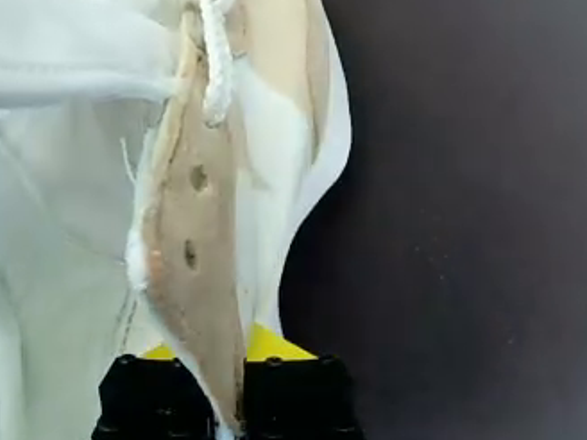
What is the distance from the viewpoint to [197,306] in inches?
3.15

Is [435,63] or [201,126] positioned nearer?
[201,126]

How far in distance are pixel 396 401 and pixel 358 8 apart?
21.3 cm

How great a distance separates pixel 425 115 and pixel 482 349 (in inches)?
4.94

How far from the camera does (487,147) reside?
17.5cm

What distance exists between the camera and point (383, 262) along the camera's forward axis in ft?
0.598

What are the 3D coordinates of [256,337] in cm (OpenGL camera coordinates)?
(-1.0, -3.4, -10.4)

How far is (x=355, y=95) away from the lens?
184mm

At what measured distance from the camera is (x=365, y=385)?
18.2 centimetres

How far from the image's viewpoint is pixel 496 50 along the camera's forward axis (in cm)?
17.4

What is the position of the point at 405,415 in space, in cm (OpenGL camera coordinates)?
(6.4, -10.6, -17.9)

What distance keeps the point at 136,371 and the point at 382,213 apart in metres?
0.135

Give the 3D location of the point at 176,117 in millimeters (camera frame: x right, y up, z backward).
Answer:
(-25, 22, -77)

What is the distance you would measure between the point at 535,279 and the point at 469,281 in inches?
1.63

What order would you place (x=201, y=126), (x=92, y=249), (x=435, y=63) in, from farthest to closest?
(x=435, y=63) > (x=92, y=249) > (x=201, y=126)

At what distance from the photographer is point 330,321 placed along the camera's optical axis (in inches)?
7.30

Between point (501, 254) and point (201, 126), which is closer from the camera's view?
point (201, 126)

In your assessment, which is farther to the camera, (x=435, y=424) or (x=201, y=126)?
(x=435, y=424)

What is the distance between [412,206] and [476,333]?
0.250 feet

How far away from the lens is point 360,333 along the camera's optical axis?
0.602ft

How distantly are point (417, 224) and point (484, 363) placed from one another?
0.086 meters

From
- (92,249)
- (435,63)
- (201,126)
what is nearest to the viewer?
(201,126)

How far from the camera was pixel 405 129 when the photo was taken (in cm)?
18.1
